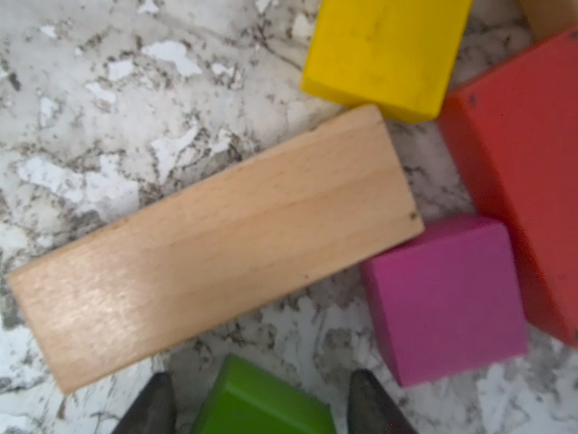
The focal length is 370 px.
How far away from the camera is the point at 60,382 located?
82mm

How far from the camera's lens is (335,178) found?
0.264 ft

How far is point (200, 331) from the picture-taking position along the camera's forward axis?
3.28 inches

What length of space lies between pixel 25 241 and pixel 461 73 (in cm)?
11.8

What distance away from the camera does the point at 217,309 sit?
83 mm

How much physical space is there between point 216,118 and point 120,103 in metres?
0.025

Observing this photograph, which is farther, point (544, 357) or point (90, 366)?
point (544, 357)

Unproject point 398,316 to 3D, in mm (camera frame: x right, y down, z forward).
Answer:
(24, 20, 86)

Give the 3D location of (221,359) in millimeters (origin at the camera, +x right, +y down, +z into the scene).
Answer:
(-19, 36, 100)

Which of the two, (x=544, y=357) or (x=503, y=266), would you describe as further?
(x=544, y=357)

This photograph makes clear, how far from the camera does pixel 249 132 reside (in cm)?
9.1

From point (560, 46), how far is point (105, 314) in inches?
4.40

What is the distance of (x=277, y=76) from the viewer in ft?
0.295

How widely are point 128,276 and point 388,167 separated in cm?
6.1

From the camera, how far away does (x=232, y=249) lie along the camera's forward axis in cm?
8.1

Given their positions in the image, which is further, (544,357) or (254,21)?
(544,357)

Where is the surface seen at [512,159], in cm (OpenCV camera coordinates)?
(4.7, -1.2, 8.3)

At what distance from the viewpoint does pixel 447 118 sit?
0.089 meters

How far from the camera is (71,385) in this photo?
0.082m

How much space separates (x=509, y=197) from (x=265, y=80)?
60mm

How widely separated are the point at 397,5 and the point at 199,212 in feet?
0.190
